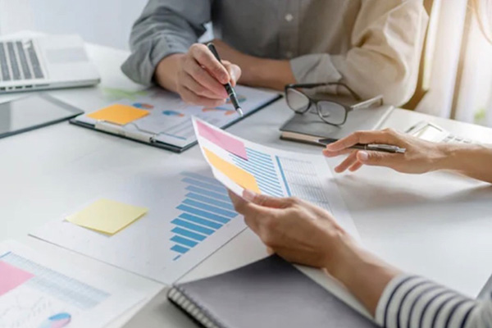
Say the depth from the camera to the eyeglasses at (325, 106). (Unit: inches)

51.9 inches

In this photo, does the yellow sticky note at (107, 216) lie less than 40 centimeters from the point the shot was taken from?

nope

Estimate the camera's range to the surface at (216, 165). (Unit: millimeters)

1040 millimeters

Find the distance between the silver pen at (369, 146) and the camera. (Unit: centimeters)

114.8 centimeters

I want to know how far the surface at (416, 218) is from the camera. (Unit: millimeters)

1061 millimeters

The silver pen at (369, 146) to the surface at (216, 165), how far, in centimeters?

22.4 centimeters

